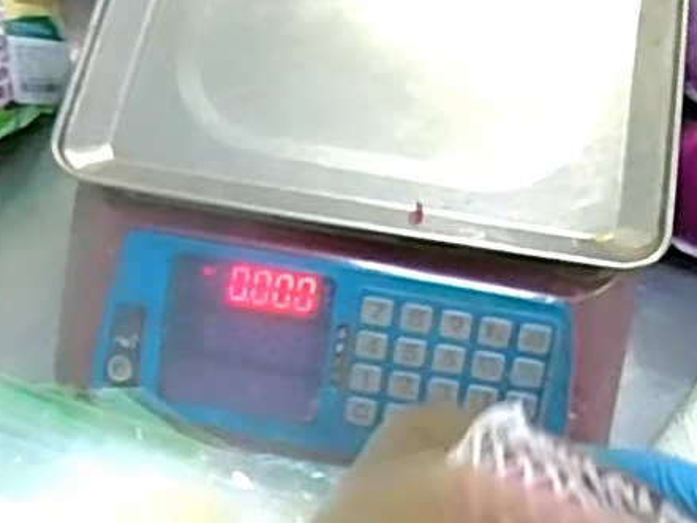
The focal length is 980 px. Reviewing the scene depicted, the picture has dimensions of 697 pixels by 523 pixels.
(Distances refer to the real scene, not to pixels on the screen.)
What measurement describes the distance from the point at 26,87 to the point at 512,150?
0.309 meters

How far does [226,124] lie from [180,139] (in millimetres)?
28

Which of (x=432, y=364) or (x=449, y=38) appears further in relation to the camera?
(x=449, y=38)

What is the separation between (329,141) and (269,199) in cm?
5.3

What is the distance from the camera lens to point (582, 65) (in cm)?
57.4

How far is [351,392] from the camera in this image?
0.552 m

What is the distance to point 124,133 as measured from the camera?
1.794 feet

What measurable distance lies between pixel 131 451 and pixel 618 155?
1.062 feet

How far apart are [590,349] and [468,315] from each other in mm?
72

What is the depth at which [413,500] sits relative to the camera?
0.403 m

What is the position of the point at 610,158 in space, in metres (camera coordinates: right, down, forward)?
(0.144, -0.055, 0.540)

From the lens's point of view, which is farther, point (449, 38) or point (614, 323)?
point (449, 38)

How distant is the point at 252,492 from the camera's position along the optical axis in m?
0.561

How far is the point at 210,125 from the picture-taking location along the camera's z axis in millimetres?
559

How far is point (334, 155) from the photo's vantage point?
55.6cm

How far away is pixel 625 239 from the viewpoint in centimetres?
51.4

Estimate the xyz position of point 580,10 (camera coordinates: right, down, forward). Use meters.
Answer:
(0.138, -0.148, 0.594)

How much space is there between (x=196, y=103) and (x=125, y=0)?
0.246ft

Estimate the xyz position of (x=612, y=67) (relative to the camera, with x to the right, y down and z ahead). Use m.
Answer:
(0.151, -0.110, 0.568)

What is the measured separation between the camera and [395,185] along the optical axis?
1.801 feet
